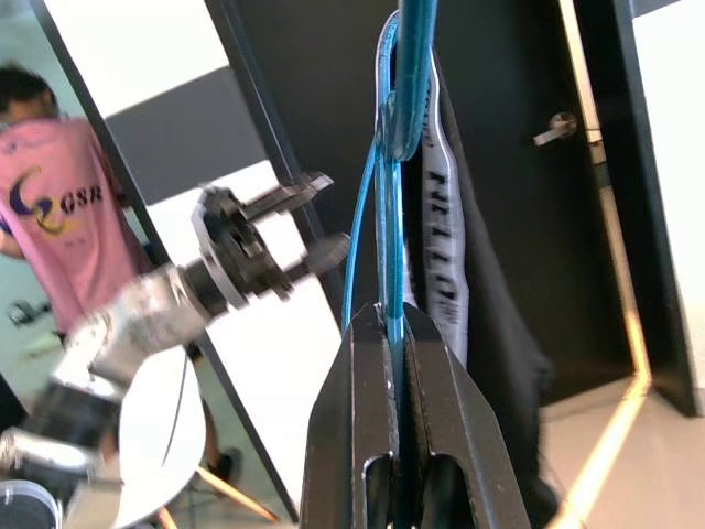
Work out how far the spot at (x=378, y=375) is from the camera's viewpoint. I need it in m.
Approximately 0.07 m.
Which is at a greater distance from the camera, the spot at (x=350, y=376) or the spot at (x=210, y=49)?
The spot at (x=210, y=49).
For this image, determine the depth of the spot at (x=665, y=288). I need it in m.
Approximately 1.00 m.
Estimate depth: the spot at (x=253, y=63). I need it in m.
Approximately 0.99 m.
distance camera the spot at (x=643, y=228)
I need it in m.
Approximately 1.00 m.
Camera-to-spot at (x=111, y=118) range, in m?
Approximately 0.98 m.
